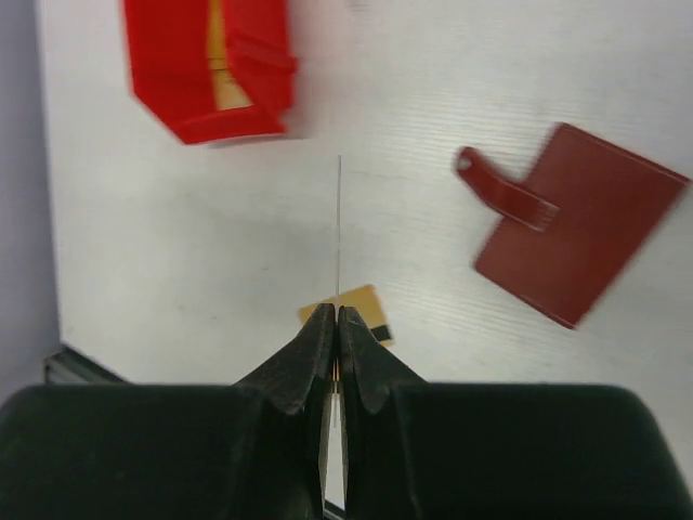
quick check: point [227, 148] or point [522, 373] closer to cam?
Point [522, 373]
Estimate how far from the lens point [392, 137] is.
About 318 mm
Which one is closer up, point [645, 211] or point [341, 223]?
Point [645, 211]
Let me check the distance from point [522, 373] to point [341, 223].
About 177 mm
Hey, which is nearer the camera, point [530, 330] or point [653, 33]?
Point [653, 33]
